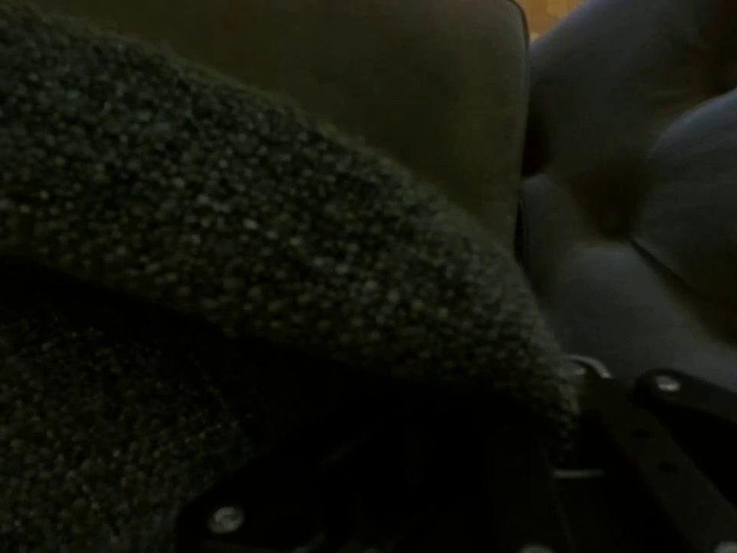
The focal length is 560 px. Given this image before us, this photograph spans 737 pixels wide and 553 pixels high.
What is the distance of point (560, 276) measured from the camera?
0.449 m

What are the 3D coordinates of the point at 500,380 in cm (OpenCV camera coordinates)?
(2.2, 1.8, 9.5)

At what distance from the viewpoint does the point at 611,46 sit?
1.440 ft

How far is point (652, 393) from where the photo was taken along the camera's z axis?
11.8 cm

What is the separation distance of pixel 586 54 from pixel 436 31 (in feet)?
0.429

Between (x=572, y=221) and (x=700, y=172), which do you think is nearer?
(x=700, y=172)

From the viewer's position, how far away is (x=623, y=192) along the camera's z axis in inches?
16.01

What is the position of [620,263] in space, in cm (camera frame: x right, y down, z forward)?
(18.2, -0.9, 39.7)

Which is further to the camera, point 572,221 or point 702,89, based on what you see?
point 572,221

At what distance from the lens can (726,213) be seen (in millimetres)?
328

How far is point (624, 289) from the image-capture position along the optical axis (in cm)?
38.8

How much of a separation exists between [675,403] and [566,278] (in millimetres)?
343

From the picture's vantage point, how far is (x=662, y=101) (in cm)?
38.7

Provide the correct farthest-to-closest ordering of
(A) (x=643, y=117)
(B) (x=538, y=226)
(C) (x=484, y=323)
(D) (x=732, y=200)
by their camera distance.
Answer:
(B) (x=538, y=226)
(A) (x=643, y=117)
(D) (x=732, y=200)
(C) (x=484, y=323)

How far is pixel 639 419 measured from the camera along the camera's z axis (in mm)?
99

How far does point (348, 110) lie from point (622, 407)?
1.128ft

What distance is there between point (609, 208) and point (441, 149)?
0.137 m
